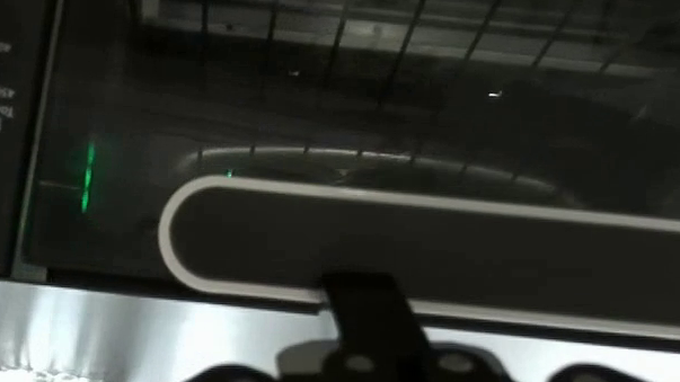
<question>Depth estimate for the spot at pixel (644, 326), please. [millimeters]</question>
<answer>Roughly 195 millimeters</answer>
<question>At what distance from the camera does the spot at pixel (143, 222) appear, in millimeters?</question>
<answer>Roughly 212 millimeters</answer>
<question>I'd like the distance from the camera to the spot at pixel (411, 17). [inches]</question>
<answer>Roughly 10.2 inches</answer>
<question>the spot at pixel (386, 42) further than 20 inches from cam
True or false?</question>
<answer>False</answer>
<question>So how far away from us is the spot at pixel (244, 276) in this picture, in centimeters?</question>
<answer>Roughly 18.3 centimeters</answer>
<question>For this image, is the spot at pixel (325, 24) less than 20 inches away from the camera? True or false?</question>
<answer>True</answer>
